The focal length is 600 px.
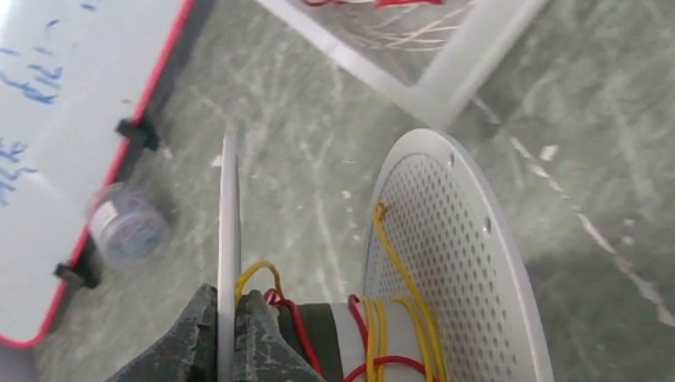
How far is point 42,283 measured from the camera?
54.4 cm

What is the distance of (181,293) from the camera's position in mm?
480

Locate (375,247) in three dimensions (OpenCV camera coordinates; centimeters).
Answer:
(1.4, 2.3, 24.3)

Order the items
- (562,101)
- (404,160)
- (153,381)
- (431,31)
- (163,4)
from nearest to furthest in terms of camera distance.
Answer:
(153,381)
(404,160)
(562,101)
(431,31)
(163,4)

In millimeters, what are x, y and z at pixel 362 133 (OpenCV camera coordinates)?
(15, -38, 407)

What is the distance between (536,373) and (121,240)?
1.347 feet

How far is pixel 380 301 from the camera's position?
7.78 inches

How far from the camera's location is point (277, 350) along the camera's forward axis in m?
0.097

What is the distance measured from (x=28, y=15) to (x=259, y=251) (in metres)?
0.283

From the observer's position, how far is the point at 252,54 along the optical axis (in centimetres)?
49.1

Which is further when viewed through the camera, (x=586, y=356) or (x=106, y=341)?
(x=106, y=341)

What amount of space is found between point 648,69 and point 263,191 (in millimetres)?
254

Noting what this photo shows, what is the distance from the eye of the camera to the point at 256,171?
0.458m

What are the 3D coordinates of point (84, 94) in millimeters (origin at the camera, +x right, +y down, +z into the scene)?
(-223, -85, 504)

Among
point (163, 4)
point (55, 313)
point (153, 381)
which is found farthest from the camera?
point (55, 313)

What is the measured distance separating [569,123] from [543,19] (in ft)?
0.210

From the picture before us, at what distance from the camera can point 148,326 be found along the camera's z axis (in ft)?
1.622

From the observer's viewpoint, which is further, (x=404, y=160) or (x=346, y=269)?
(x=346, y=269)

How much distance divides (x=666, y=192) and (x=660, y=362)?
0.255ft

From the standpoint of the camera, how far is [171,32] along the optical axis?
1.651 ft

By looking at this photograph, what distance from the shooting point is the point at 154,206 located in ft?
1.721

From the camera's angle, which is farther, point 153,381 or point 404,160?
point 404,160

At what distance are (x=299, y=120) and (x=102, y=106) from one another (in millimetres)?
192
